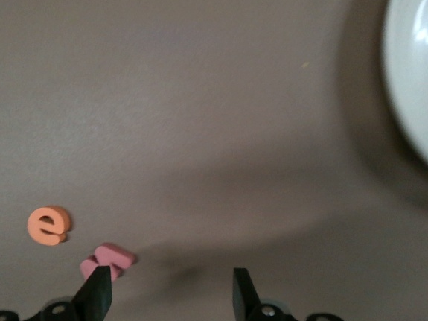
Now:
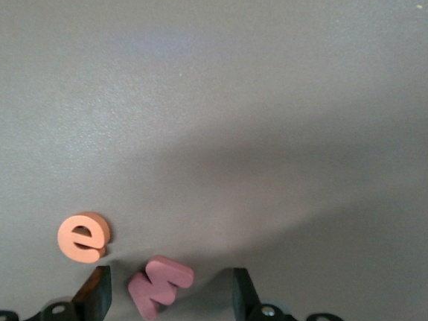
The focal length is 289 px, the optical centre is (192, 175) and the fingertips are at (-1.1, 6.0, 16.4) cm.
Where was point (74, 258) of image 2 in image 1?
[39, 241]
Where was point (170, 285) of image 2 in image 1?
[113, 266]
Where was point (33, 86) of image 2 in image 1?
[17, 106]
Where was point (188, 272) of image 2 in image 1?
[127, 256]
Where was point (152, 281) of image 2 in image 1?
[99, 262]
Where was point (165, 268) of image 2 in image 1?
[110, 252]
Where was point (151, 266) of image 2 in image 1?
[99, 250]
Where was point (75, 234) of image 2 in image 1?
[41, 222]
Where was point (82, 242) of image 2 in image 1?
[47, 229]
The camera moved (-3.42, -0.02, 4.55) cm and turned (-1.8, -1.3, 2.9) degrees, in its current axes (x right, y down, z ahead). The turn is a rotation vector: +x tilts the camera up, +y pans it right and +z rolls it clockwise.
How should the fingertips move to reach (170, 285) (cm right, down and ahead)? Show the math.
Same point in image 1: (113, 266)
Lens distortion: small
With the camera's turn undone = (113, 266) rotated by (1.8, 1.3, -2.9) degrees = (125, 259)
Disparity in x = 125 - 170 = -45 px
Pixels from centre = 125 - 192 = -67 px
Depth = (focal length · move right - pixels from centre · move ahead) / disparity = (289 · (-3.42) - (-67) · 4.55) / (-45) = (-988.38 - (-304.85)) / (-45) = -683.53 / (-45) = 15.2 cm
Right of the camera = (x - centre x) · depth / focal length = (170 - 192) · 15.2 / 289 = -1.2 cm
Down from the camera = (y - centre y) · depth / focal length = (285 - 175) · 15.2 / 289 = 5.8 cm
From the fingertips = (right, down, depth) - fingertips = (-1.2, 5.8, 15.2) - (-1.1, 6.0, 16.4) = (-0.1, -0.2, -1.2) cm
Between the fingers? yes
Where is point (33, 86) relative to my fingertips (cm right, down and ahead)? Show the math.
Same point in image 1: (17, 106)
Lens distortion: small
With the camera's turn undone = (17, 106) rotated by (1.8, 1.3, -2.9) degrees = (21, 106)
Disparity in y = 106 - 86 = 20 px
Pixels from centre = 106 - 175 = -69 px
Depth = (focal length · move down - pixels from centre · move ahead) / disparity = (289 · (-0.02) - (-69) · 4.55) / 20 = (-5.78 - (-313.95)) / 20 = 308.17 / 20 = 15.4 cm
Right of the camera = (x - centre x) · depth / focal length = (33 - 192) · 15.4 / 289 = -8.5 cm
Down from the camera = (y - centre y) · depth / focal length = (86 - 175) · 15.4 / 289 = -4.7 cm
From the fingertips = (right, down, depth) - fingertips = (-8.5, -4.7, 15.4) - (-1.1, 6.0, 16.4) = (-7.4, -10.7, -1.0) cm
Between the fingers? no
